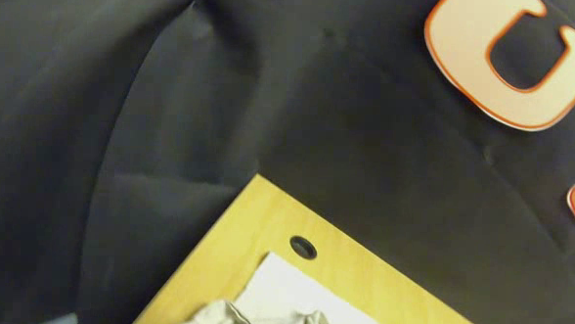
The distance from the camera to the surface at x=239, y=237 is 0.431 m.
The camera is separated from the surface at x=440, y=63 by 0.426 m.
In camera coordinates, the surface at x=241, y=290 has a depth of 0.349 m.
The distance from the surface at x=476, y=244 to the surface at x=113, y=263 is 0.720 m.
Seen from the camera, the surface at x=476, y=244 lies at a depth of 0.516 m.
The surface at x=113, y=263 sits 0.514 m from the camera.
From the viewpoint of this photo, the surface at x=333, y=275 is 0.477 m away.
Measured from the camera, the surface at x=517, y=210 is 0.469 m away.
